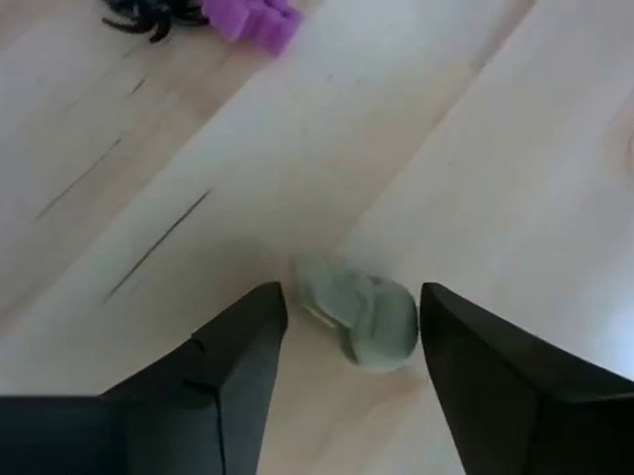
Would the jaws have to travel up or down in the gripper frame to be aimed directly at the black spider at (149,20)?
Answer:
up
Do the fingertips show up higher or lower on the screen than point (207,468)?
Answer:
higher
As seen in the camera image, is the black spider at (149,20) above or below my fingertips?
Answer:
above
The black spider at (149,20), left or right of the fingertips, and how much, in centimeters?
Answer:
left by 4.9 cm
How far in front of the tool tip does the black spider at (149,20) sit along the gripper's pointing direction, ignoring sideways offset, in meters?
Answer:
roughly 0.014 m
